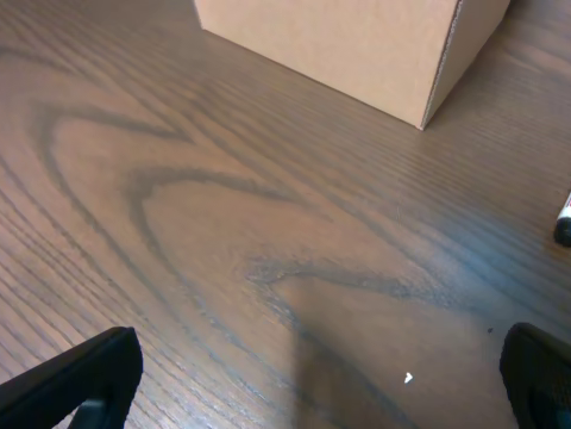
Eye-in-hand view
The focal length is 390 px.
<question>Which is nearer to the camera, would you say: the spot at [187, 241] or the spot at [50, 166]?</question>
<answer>The spot at [187, 241] is in front.</answer>
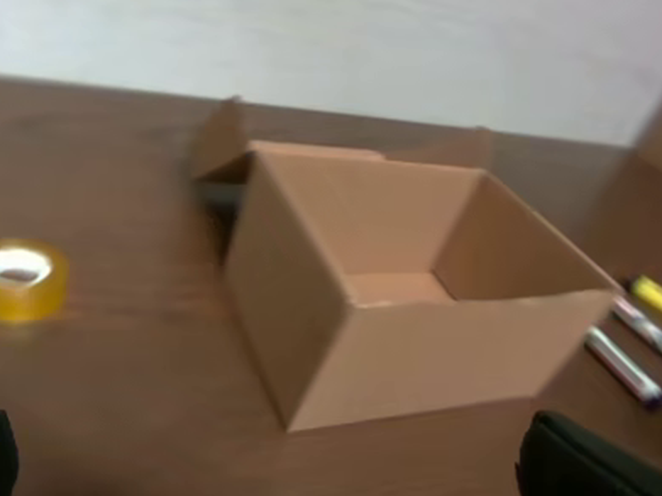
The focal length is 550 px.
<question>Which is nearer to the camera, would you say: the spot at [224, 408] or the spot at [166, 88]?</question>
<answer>The spot at [224, 408] is in front.</answer>
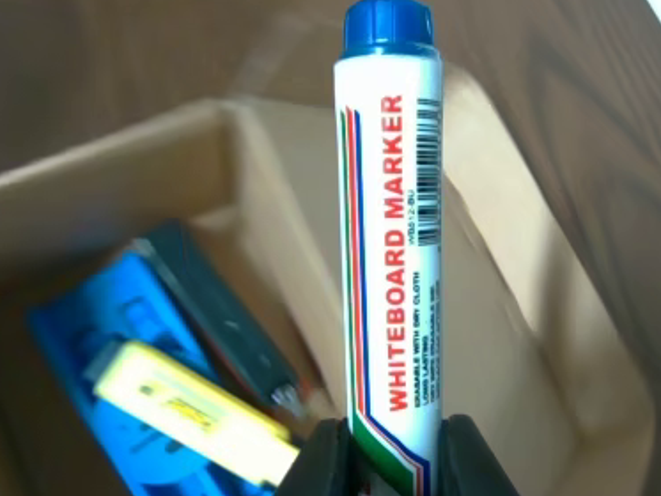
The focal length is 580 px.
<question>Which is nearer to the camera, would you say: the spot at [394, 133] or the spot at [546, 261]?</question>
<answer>The spot at [394, 133] is in front.</answer>
